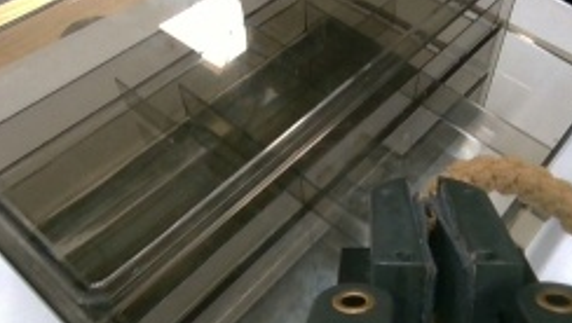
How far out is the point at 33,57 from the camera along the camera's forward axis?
242 millimetres

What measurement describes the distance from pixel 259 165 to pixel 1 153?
14.3cm

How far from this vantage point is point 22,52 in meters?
0.238

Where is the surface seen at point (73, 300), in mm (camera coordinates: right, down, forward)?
(-54, 37, 141)

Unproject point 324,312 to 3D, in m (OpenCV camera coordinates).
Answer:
(0.005, 0.020, 0.068)

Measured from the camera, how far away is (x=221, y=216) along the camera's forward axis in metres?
0.160

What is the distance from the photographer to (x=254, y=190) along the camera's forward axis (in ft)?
0.538

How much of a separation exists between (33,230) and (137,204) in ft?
0.424

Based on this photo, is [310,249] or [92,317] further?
[310,249]

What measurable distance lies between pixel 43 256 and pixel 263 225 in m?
0.066

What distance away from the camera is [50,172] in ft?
0.887

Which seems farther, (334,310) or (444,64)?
(444,64)

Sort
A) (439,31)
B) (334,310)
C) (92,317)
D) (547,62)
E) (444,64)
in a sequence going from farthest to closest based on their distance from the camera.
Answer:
1. (547,62)
2. (444,64)
3. (439,31)
4. (92,317)
5. (334,310)

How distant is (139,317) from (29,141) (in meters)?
0.139

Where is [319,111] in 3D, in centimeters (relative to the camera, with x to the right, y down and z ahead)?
(1.2, -1.7, 17.9)

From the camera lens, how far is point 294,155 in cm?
17.1

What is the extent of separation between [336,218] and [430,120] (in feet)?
0.240

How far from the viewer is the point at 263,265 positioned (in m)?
0.198

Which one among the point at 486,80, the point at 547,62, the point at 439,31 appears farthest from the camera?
the point at 547,62

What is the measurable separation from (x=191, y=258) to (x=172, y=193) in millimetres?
137

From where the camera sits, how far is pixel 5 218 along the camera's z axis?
16.1 centimetres

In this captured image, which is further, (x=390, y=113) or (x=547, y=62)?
(x=547, y=62)

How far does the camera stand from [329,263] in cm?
24.7
